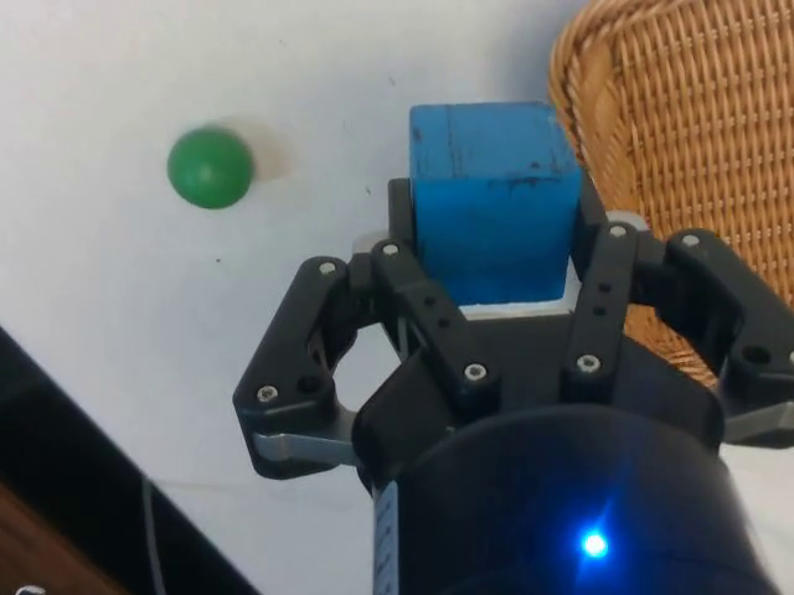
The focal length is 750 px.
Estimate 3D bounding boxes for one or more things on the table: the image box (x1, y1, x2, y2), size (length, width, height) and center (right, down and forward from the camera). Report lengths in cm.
1. green ball: [167, 128, 254, 209], [4.2, 3.0, 4.0], [-9.8, -7.4, 40.8] cm

